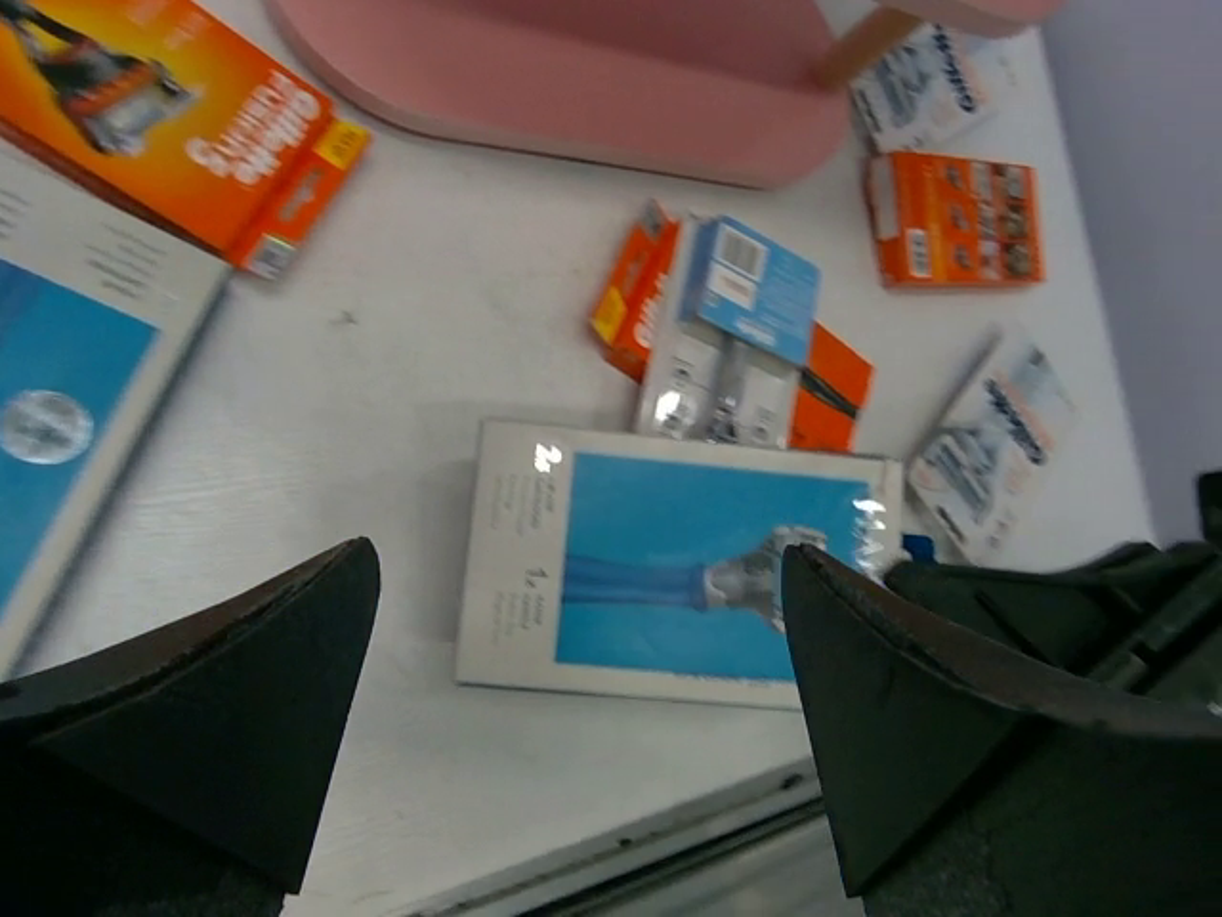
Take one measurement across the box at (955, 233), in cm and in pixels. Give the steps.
True size ≈ 10.0 cm
Endpoints: (953, 158), (957, 286)
Size in the image = √((957 − 953)² + (286 − 158)²) = 128 px
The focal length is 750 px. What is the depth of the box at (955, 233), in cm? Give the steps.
Depth = focal length × true size / size in the image = 750 × 10.0 / 128 = 58.6 cm
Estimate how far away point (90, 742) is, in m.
0.07
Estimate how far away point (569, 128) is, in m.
0.43
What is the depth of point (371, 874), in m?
0.35
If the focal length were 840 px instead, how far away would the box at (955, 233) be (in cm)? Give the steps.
Depth = focal length × true size / size in the image = 840 × 10.0 / 128 = 65.6 cm
